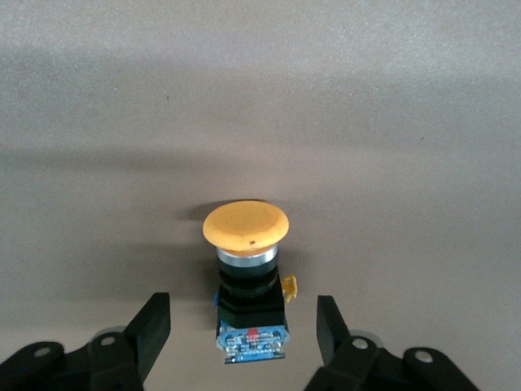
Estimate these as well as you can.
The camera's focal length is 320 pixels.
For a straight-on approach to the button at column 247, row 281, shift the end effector 0.3 cm to the right and 2.6 cm up.
